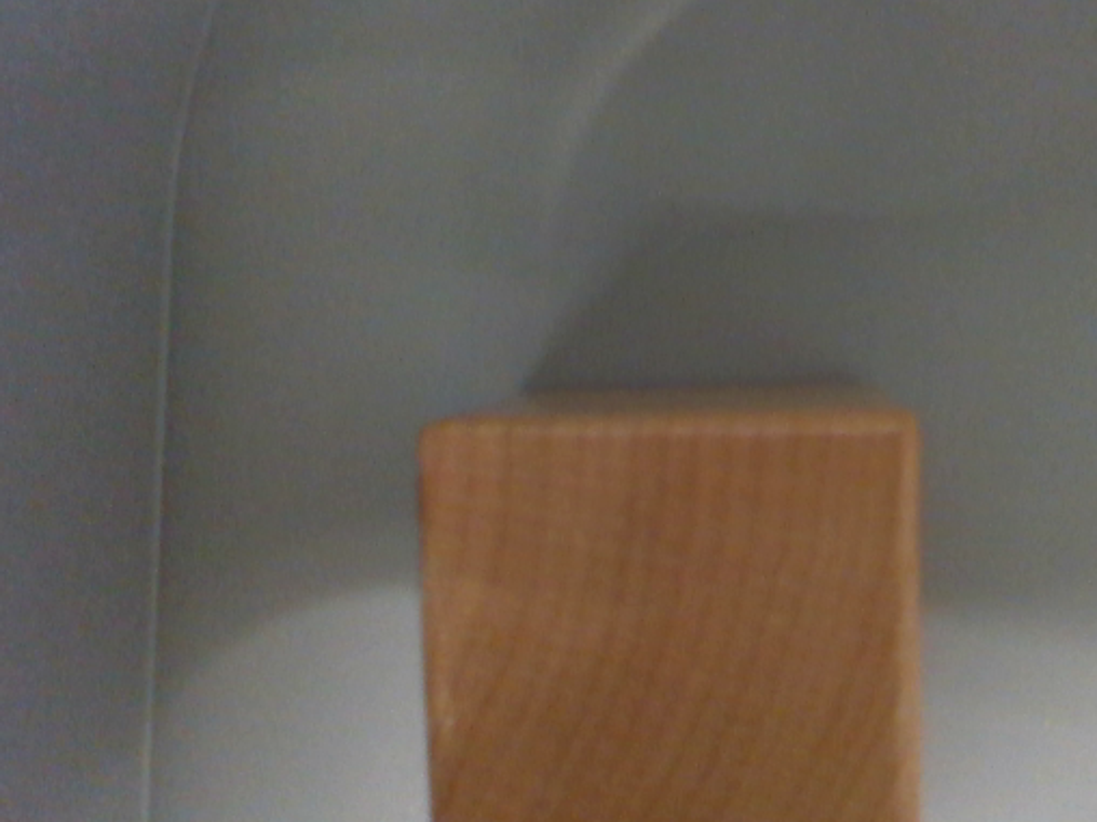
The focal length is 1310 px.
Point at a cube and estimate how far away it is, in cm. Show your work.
Location: (674, 600)
Endpoints: (426, 648), (918, 641)
Apparent size = sqrt((918 - 426)^2 + (648 - 641)^2) = 492 px
True size: about 4.3 cm
Depth = focal length * true size / apparent size = 1310 * 4.3 / 492 = 11.4 cm
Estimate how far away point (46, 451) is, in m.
0.161
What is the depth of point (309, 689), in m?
0.163
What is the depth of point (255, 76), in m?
0.156
